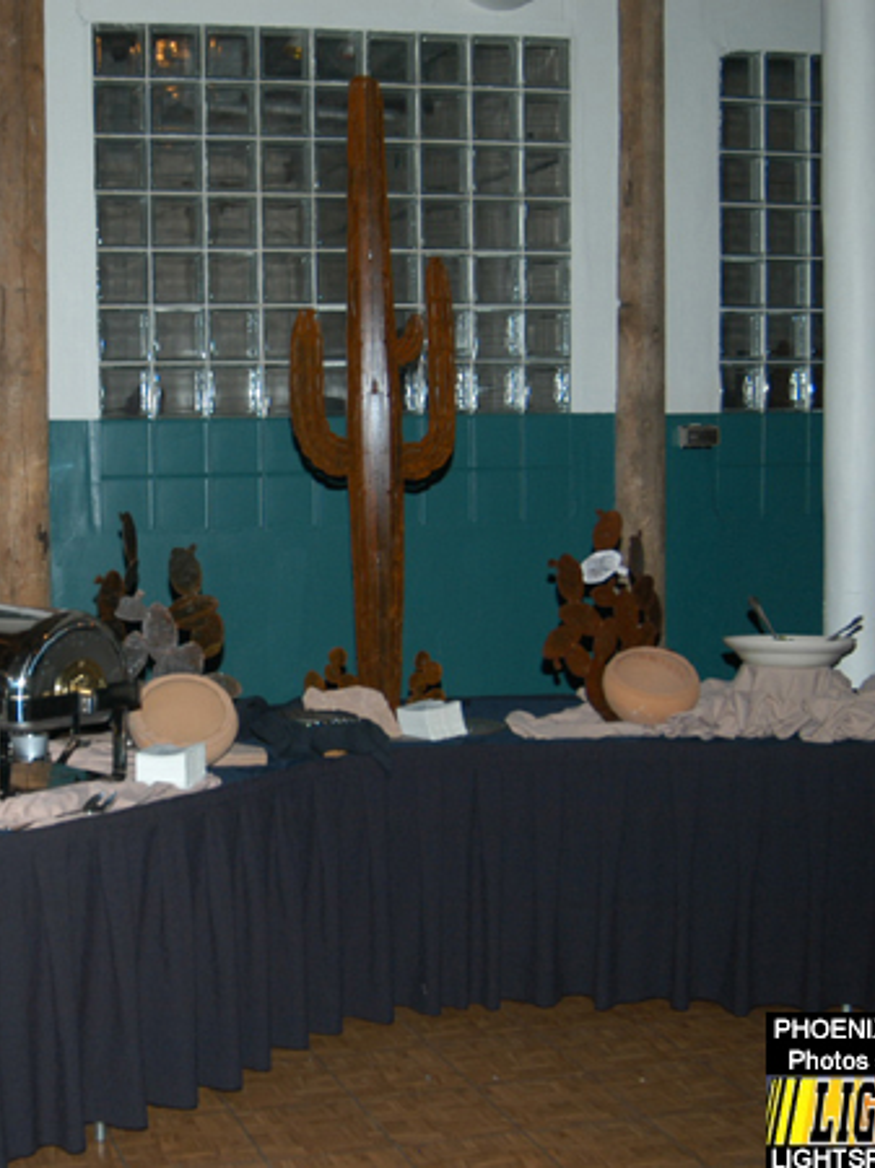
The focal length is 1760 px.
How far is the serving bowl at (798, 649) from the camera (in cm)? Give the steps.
Edges: (724, 643), (856, 645)
Physical size ≈ 38.9 cm
Size in the image = √((856 − 724)² + (645 − 643)²) = 132 px
Distance = focal length × physical size ÷ size in the image = 1760 × 38.9 ÷ 132 = 518.7 cm
